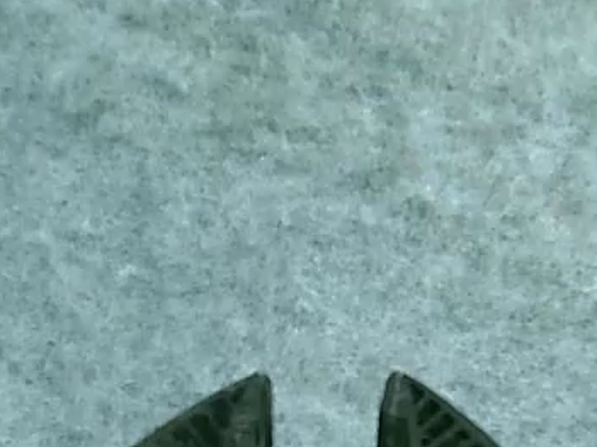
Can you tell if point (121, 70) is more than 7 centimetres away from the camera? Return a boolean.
true
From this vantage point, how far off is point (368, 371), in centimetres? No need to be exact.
15 centimetres
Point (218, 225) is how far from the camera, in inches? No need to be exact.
6 inches
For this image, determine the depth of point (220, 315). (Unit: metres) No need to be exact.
0.15 metres
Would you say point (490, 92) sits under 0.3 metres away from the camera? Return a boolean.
true
